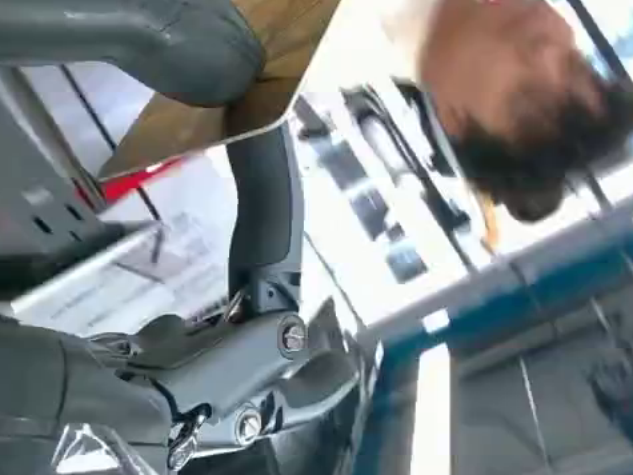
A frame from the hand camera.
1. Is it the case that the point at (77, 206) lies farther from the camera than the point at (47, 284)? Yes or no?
Yes
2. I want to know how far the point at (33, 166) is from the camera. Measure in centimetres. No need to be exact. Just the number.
110
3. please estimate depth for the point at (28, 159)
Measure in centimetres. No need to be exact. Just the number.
110
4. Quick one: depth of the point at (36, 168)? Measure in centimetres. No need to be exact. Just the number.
111
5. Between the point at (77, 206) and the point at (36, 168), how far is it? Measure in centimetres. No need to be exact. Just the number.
11
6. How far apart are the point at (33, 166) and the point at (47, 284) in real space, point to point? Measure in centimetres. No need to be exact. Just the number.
31
